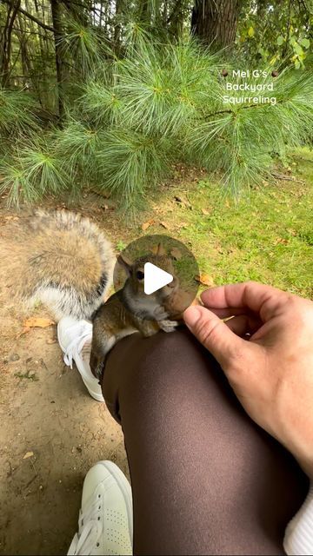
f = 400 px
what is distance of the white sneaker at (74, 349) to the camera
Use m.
~0.820 metres.
